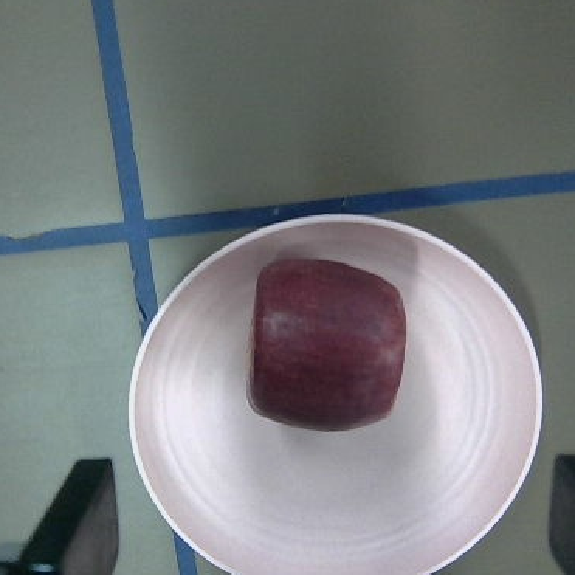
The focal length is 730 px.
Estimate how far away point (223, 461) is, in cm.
37.4
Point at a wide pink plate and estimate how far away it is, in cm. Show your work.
Position in the image: (361, 512)
Opposite edges: (157, 317), (513, 495)
Size in the image = sqrt((513 - 157)^2 + (495 - 317)^2) = 398 px
True size ≈ 19.5 cm
Depth = focal length * true size / size in the image = 730 * 19.5 / 398 = 35.8 cm
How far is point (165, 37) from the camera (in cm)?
33.1
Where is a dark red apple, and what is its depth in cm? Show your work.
Position in the image: (326, 366)
Opposite edges: (319, 428), (336, 263)
Size in the image = sqrt((336 - 319)^2 + (428 - 263)^2) = 166 px
True size ≈ 7.0 cm
Depth = focal length * true size / size in the image = 730 * 7.0 / 166 = 30.8 cm
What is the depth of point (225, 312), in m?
0.35
